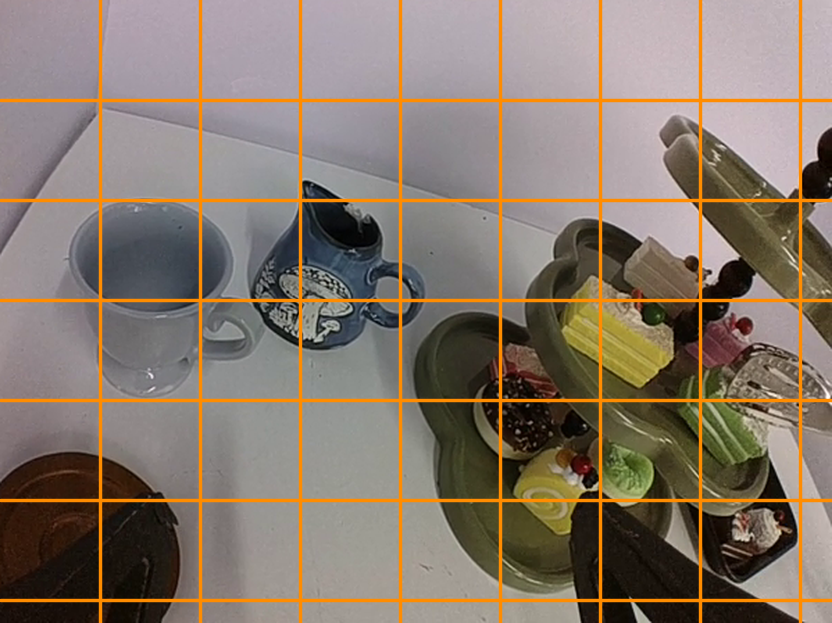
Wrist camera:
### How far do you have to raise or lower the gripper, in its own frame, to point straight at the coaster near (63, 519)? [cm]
down 10.4 cm

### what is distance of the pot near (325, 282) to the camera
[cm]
31.7 cm

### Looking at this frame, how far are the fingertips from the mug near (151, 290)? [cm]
22.6 cm

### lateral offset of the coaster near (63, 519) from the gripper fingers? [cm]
left 16.0 cm

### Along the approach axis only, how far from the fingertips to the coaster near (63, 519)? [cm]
5.5 cm

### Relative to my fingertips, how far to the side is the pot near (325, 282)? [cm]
left 3.3 cm

